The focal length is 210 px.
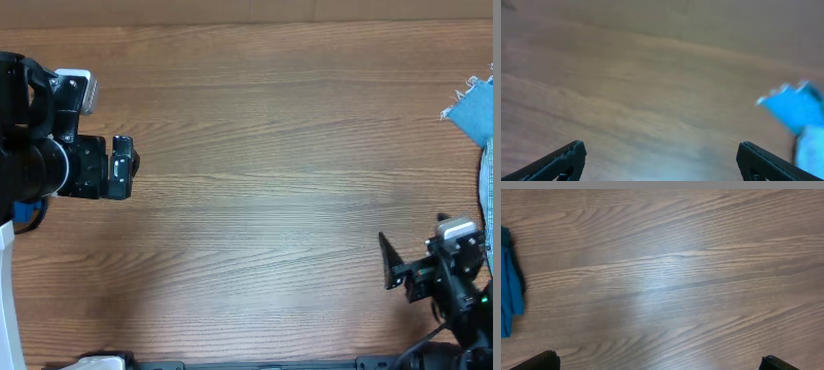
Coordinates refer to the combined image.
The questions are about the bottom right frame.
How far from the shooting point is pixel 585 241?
17.76 inches

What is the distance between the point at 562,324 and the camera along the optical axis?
0.427 m

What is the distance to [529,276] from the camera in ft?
1.406

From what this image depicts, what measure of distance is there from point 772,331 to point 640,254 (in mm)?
349

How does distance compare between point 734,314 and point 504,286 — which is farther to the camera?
point 734,314

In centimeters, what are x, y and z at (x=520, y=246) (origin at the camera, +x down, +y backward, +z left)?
(-6.8, -43.3, 29.1)

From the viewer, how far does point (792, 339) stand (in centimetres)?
48.7

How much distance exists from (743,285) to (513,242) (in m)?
0.503

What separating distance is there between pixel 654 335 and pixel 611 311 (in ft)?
0.340

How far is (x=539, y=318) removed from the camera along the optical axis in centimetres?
42.2

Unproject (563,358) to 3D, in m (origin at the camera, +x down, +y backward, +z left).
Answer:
(0.161, -0.420, 0.200)

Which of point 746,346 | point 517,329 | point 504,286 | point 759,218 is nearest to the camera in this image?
point 504,286

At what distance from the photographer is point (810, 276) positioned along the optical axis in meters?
0.510

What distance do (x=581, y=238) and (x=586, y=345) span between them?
22.3 cm

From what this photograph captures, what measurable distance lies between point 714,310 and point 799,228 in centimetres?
29.6

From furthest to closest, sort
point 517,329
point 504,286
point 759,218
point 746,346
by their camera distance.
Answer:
point 759,218, point 746,346, point 517,329, point 504,286

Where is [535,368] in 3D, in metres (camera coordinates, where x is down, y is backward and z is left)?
(0.033, -0.076, 0.047)

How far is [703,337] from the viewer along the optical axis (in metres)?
0.461

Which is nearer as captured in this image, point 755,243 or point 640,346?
point 640,346

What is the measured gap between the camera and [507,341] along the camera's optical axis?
1.344 ft

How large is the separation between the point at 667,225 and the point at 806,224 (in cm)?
34.6

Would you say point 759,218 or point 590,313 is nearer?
point 590,313

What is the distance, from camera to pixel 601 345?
0.432 metres
